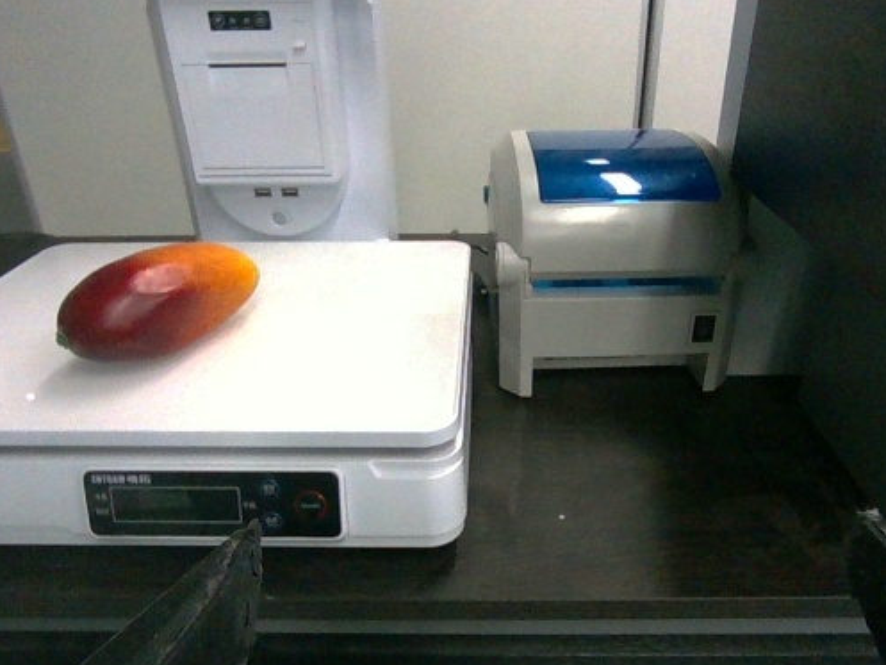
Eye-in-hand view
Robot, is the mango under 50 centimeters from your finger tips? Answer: Yes
